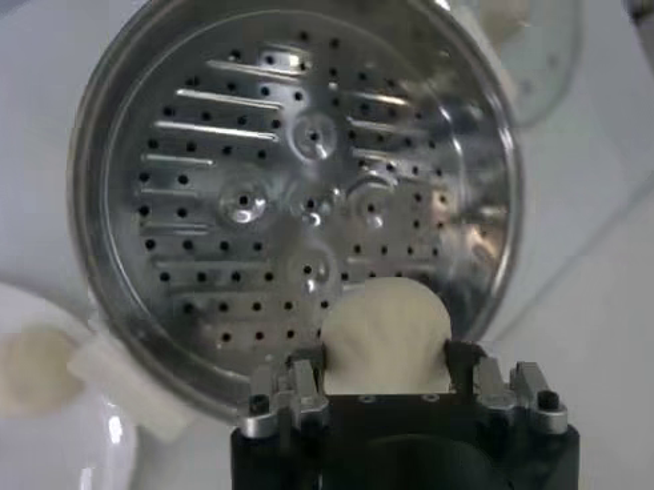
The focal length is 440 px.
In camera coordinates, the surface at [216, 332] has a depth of 0.337 meters.
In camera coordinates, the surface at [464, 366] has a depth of 0.202 meters.
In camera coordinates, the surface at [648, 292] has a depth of 0.507 meters.
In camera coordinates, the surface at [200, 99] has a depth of 0.319 meters.
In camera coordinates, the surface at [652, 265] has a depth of 0.536 meters.
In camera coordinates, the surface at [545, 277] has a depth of 0.604 meters.
